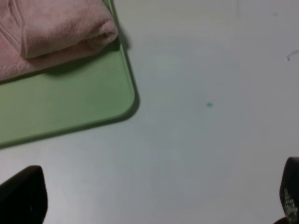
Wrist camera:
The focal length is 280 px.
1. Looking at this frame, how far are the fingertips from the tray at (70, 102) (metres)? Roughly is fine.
Roughly 0.29 m.
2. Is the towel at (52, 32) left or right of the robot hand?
Confirmed: left.
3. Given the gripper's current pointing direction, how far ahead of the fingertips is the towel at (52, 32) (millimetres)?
Around 273 mm forward.
